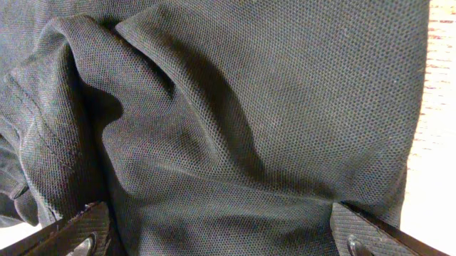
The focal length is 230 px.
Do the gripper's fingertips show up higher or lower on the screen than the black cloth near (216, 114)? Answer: Lower
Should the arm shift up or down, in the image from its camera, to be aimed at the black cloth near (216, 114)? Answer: Up
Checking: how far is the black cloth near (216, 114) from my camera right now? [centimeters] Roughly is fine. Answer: Roughly 9 cm
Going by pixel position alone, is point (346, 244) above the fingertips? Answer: No
